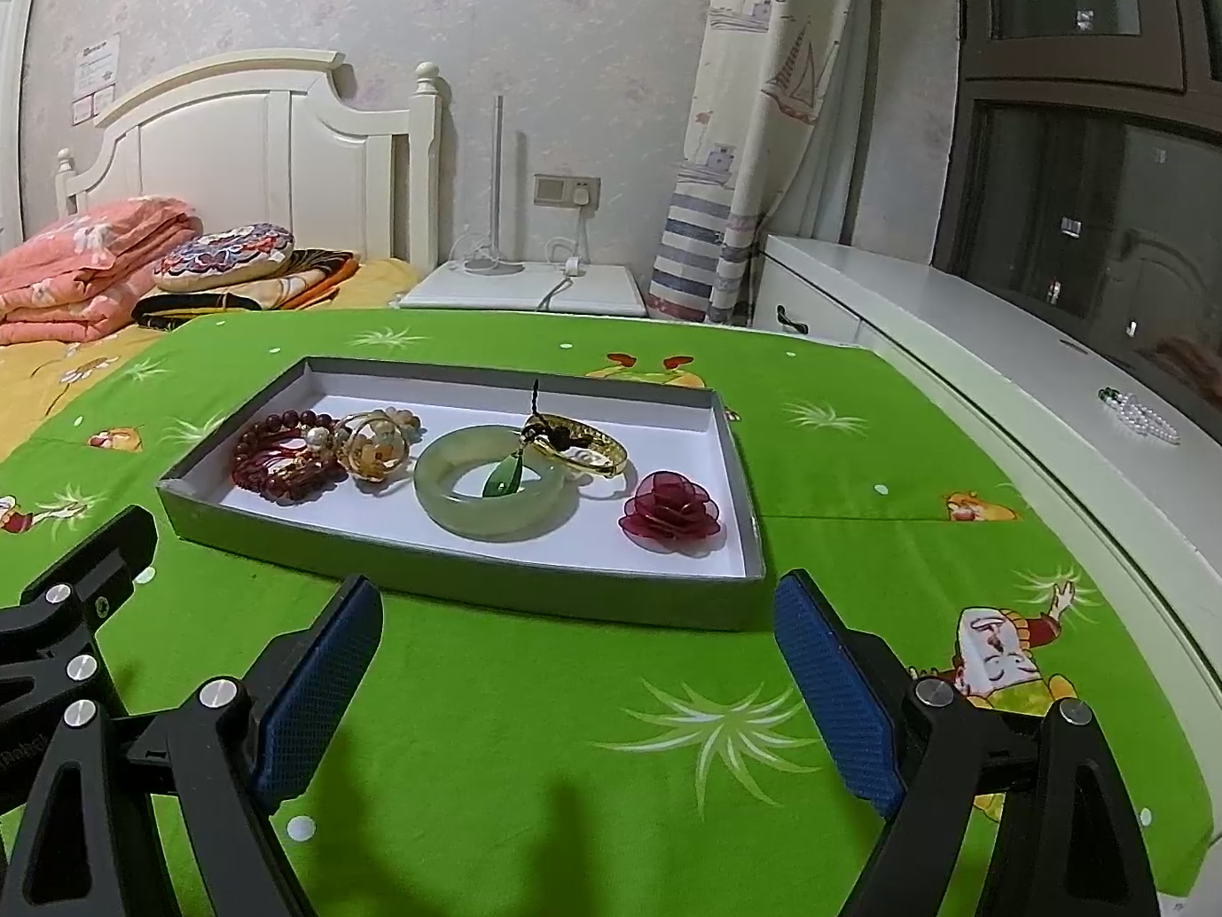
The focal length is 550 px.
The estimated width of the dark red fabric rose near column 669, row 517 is 4 centimeters.
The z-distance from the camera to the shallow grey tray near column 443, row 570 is 21 centimeters.
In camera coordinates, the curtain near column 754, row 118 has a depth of 78 centimeters.
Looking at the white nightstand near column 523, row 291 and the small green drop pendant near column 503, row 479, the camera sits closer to the small green drop pendant.
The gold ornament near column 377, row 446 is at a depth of 29 centimeters.
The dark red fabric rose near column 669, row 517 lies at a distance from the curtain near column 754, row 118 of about 83 centimeters.
